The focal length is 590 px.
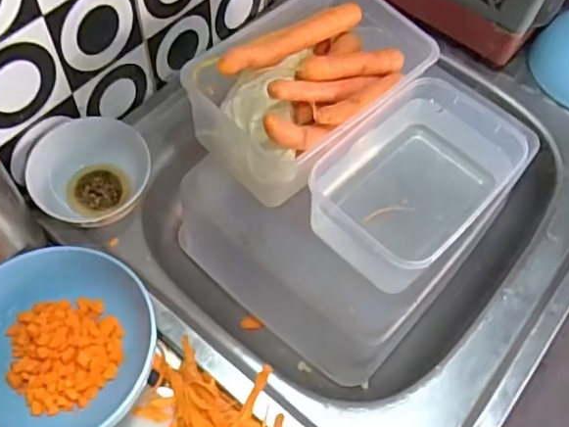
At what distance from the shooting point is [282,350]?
2.172 ft

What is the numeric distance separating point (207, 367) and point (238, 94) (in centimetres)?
26.5

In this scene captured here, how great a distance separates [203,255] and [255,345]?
4.65 inches

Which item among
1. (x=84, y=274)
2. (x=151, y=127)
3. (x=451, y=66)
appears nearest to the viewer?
(x=84, y=274)

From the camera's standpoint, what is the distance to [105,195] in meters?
0.605

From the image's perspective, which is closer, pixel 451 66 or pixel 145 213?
pixel 145 213

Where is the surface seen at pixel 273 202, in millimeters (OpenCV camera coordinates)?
(-11, -12, 599)

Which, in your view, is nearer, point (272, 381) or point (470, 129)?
point (272, 381)

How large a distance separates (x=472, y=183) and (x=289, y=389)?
282 millimetres

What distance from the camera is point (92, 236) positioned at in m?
0.599

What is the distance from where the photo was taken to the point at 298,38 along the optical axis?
22.51 inches

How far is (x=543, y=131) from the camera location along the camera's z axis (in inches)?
28.06

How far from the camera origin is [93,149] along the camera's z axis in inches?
23.84

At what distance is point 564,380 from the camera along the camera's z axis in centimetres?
134.8

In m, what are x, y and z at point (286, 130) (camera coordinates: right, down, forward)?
(0.002, -0.072, 0.510)

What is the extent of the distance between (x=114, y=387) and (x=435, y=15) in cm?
56.9

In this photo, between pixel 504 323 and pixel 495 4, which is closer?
pixel 504 323

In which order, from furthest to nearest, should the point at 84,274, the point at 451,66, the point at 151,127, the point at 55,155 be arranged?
the point at 451,66, the point at 151,127, the point at 55,155, the point at 84,274

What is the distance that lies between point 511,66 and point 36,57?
1.867ft

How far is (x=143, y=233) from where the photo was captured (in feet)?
2.009

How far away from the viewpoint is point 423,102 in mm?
606

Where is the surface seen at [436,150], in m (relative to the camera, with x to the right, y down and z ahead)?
(0.161, -0.067, 0.624)

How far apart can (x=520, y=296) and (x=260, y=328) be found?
0.924 ft
